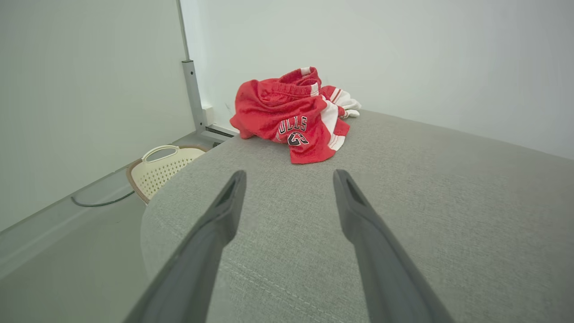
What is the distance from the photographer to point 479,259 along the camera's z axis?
20.7 centimetres

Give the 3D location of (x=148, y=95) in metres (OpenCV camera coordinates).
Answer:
(-0.533, -0.292, 0.814)

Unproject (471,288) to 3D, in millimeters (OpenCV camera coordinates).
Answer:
(167, 106, 189)

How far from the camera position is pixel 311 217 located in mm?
254

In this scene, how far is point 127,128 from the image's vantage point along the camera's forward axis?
0.780 meters

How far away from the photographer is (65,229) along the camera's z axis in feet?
2.269

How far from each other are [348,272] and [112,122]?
2.902 feet

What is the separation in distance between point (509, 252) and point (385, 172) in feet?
0.509

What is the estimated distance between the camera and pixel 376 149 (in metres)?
0.357

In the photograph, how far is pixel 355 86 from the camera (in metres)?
0.708

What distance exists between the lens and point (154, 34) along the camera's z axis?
763mm

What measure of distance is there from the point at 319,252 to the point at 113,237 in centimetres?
76.9

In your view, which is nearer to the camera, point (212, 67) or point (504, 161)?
point (504, 161)

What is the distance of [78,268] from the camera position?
1.929 feet

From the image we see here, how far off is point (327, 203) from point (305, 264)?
0.080 metres

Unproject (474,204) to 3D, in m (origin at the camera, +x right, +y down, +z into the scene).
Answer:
(0.227, 0.039, 0.257)

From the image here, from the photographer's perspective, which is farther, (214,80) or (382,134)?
(214,80)

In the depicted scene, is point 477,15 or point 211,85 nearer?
point 477,15

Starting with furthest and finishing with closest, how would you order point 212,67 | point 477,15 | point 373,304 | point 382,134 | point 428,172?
point 212,67 > point 477,15 > point 382,134 > point 428,172 > point 373,304

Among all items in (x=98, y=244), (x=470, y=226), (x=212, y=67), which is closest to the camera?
(x=470, y=226)

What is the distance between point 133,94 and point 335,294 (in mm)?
914

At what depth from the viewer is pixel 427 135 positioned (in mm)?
408

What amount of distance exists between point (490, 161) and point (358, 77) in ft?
1.538
